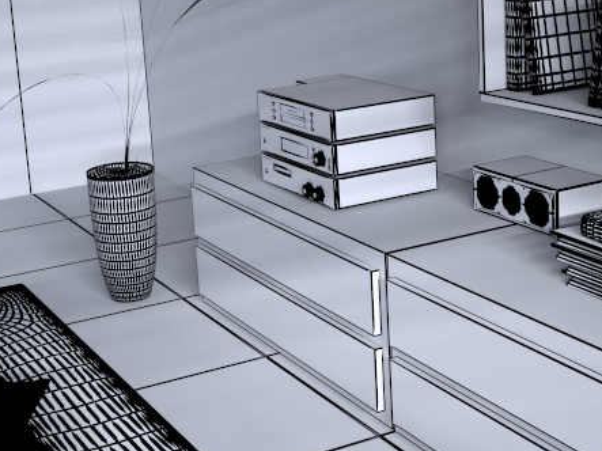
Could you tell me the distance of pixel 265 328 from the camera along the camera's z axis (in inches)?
136

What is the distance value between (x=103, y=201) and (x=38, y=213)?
139 centimetres

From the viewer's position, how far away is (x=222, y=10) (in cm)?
470

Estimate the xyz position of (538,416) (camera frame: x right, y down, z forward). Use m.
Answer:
(0.46, 0.37, 2.39)

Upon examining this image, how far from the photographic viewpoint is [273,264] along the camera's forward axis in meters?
3.34

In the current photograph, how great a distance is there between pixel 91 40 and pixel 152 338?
86.3 inches

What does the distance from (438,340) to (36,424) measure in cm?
110

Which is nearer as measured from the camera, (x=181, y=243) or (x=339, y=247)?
(x=339, y=247)

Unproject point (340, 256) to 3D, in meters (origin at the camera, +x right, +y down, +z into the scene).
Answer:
(0.10, 0.07, 2.99)

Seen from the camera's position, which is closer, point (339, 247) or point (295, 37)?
point (339, 247)

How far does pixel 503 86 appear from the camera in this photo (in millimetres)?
2853

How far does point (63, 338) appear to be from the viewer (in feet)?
7.01

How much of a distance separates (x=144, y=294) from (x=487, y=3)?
1.67m

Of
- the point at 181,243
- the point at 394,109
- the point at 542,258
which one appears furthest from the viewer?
the point at 181,243

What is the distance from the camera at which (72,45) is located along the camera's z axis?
17.6 feet

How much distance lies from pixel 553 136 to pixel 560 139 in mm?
25

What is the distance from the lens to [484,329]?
8.20 feet

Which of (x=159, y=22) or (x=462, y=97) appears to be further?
(x=159, y=22)

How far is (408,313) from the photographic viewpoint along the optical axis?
2.75 m

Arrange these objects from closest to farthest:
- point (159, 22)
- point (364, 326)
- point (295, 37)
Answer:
point (364, 326), point (295, 37), point (159, 22)

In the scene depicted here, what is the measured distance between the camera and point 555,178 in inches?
116

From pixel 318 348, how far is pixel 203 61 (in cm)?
208

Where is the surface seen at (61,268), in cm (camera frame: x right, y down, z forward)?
(-87, 15, 434)
